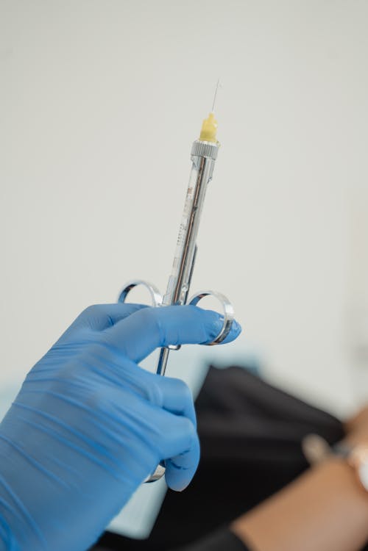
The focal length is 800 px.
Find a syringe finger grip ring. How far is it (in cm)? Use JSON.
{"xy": [226, 313], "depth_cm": 36.2}
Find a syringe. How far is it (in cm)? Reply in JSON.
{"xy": [189, 247], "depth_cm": 36.6}
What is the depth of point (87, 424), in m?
0.344
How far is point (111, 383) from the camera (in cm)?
35.7
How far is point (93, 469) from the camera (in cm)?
33.9
